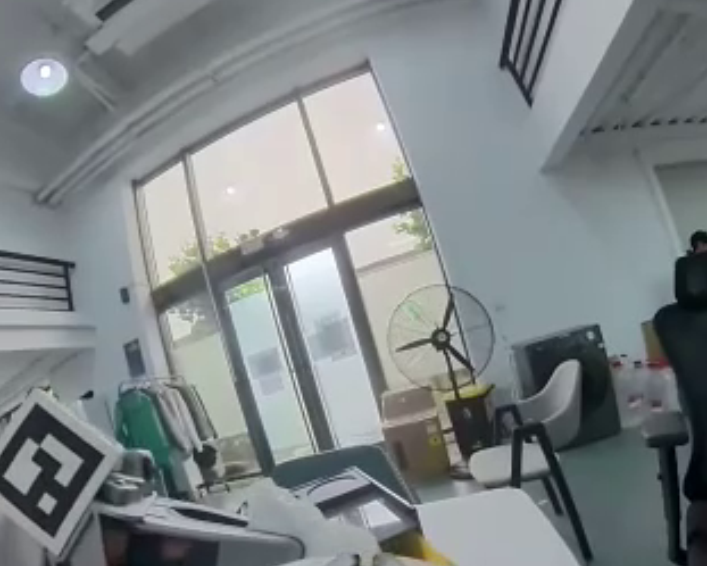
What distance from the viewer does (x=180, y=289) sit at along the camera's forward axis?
4.187 metres

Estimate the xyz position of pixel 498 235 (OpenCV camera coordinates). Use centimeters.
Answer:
(136.7, -49.9, 322.4)

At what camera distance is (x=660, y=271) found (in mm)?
2765

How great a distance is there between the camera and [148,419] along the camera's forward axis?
2.853 m

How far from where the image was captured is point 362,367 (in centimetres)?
350.8

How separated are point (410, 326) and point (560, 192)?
2.086 meters

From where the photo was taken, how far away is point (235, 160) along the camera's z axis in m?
4.406

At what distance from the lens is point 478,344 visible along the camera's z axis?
2459mm

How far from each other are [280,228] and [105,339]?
2.794 metres

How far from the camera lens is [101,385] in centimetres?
399.7

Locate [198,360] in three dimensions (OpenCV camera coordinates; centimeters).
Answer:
(-192.3, 87.5, 400.5)

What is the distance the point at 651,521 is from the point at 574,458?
935 millimetres

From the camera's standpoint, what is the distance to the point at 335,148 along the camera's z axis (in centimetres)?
408.0

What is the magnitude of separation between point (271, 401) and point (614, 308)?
3719 mm

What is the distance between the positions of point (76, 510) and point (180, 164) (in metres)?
5.318

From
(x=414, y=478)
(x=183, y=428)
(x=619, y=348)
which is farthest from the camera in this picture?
(x=183, y=428)

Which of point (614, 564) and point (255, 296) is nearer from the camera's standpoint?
point (614, 564)

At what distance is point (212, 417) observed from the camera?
3831mm

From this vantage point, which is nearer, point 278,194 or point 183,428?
point 183,428

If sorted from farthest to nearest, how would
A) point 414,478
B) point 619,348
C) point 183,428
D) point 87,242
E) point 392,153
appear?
point 87,242
point 392,153
point 183,428
point 619,348
point 414,478

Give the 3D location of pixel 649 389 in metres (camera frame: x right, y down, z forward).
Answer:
(2.307, 0.676, 2.069)

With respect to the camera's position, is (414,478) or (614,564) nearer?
(614,564)

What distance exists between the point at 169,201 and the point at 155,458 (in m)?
3.343
